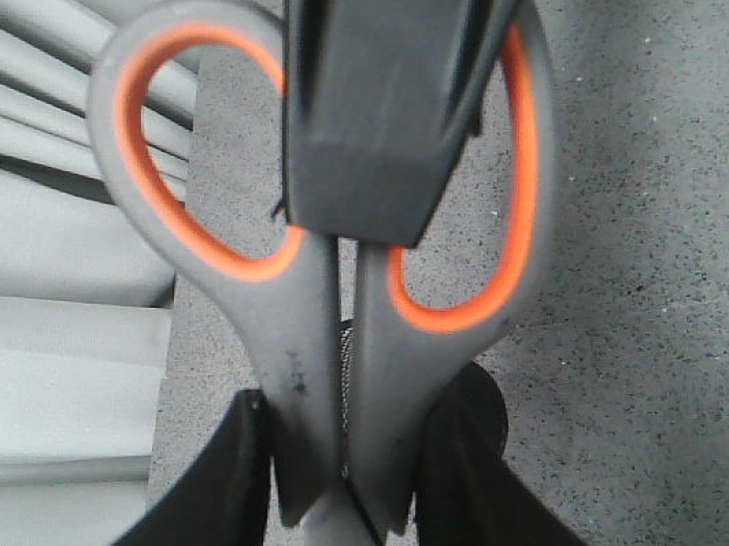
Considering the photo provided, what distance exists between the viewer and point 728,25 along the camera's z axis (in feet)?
1.251

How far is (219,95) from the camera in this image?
2.179 feet

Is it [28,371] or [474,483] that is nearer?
[474,483]

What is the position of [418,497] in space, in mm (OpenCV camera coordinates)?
(8, 35, 108)

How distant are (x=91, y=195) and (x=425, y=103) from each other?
1.852 ft

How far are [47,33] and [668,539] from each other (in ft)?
1.904

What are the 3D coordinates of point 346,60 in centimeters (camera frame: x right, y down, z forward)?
(-0.2, -2.7, 8.5)

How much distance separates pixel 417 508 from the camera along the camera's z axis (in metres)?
0.109

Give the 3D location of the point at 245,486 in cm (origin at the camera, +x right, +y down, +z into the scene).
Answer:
(-1.5, 2.6, 8.4)

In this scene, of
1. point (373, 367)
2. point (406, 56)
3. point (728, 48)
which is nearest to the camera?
point (406, 56)

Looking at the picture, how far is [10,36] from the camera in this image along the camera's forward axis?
537 mm

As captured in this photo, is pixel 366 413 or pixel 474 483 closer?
pixel 474 483

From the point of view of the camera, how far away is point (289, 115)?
0.089 metres

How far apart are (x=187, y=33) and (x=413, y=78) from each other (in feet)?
0.123

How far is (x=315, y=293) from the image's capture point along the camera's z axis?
0.104m

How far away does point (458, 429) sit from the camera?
0.326ft

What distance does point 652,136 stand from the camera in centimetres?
39.0

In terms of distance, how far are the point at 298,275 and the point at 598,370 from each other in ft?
1.003

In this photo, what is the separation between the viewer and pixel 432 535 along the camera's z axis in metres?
0.098

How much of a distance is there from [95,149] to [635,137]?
35.7 centimetres

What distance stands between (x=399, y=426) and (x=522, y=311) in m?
0.027

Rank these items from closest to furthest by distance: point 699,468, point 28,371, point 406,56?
point 406,56 < point 699,468 < point 28,371
